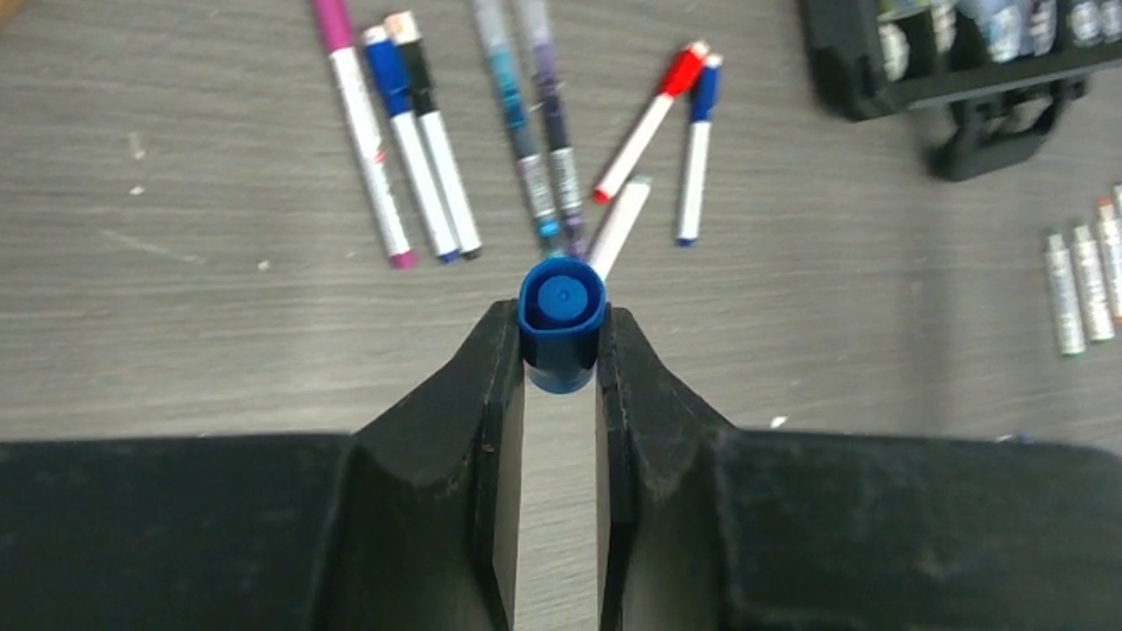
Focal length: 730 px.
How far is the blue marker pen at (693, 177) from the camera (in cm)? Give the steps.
Actual size ≈ 10.8 cm
Opposite edges: (684, 246), (710, 57)
Size in the image = √((710 − 684)² + (246 − 57)²) = 191 px
Distance from the camera = focal length × actual size / size in the image = 730 × 10.8 / 191 = 41.3 cm
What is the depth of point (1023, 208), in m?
0.58
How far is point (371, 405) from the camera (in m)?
0.33
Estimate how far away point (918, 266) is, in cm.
51.5
